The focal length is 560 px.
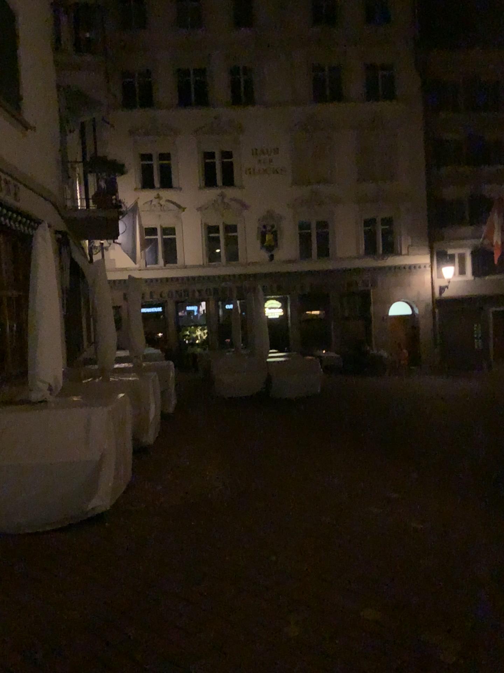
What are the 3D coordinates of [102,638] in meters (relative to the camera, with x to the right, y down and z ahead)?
(-0.74, 1.54, 2.78)

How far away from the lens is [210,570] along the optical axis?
3543mm

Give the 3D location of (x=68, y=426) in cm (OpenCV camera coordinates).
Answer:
(-139, 74, 425)

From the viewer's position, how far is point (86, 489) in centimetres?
423

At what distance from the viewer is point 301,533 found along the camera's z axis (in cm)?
419

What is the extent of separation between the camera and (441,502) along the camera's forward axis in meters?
4.92

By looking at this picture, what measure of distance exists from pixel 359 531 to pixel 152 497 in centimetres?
186

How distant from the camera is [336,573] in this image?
3.55 metres

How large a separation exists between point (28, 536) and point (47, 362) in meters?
1.38

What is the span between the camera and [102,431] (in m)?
4.27

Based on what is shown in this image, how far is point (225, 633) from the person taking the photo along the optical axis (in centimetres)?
283

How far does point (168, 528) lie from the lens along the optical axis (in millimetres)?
4250

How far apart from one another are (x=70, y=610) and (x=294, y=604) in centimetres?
123

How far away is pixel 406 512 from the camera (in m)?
4.66

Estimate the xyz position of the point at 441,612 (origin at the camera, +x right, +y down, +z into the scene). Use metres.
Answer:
(1.06, 1.57, 3.11)
